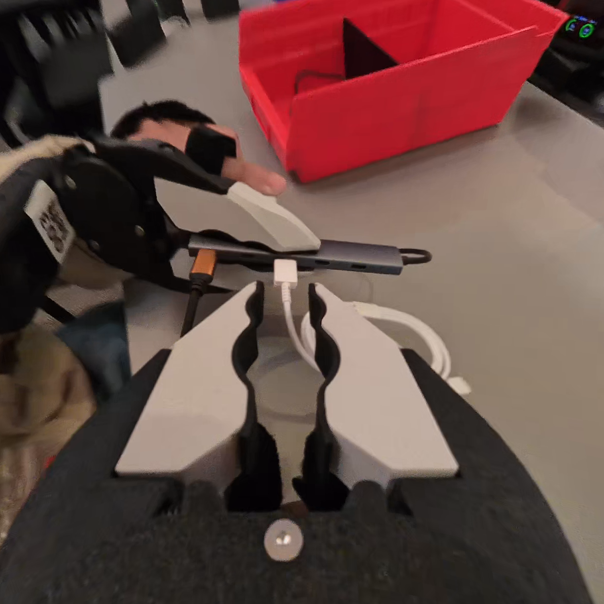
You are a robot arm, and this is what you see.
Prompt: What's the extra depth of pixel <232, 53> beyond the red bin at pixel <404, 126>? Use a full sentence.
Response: Behind the red bin at pixel <404, 126>, at a greater camera distance, sits pixel <232, 53>, by 23.4 cm.

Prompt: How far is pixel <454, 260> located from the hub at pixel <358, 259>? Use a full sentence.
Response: As the crow flies, pixel <454, 260> to the hub at pixel <358, 259> is 17.5 cm.

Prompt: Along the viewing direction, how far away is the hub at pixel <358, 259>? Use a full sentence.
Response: From where the picture was taken, the hub at pixel <358, 259> is about 18.4 cm away.

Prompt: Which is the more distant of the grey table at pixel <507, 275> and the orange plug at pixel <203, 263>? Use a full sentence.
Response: Seen from the camera, of the grey table at pixel <507, 275> and the orange plug at pixel <203, 263> the further one is the grey table.

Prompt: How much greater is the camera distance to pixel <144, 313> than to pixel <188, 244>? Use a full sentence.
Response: Pixel <144, 313> is more remote from the camera than pixel <188, 244> by 12.9 cm.

